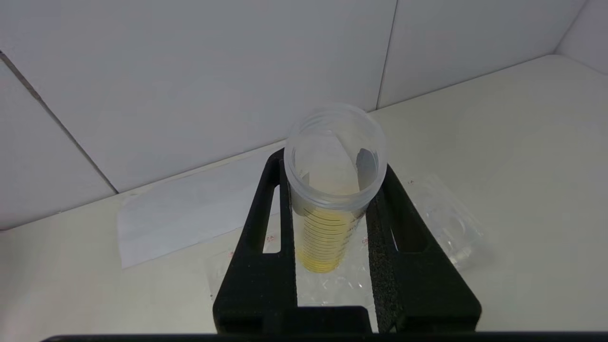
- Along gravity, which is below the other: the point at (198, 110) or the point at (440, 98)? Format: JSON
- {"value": "point at (440, 98)"}
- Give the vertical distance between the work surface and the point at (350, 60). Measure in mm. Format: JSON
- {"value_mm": 100}
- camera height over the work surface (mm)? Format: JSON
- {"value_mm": 323}
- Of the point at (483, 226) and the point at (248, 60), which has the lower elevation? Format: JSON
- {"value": "point at (483, 226)"}
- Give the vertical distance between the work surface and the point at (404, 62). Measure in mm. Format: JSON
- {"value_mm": 71}
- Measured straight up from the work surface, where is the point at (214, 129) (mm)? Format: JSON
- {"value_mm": 54}
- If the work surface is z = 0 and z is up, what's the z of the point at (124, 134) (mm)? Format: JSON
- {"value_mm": 86}
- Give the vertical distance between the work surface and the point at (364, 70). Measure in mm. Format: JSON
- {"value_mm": 78}
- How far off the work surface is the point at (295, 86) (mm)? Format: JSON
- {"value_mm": 83}
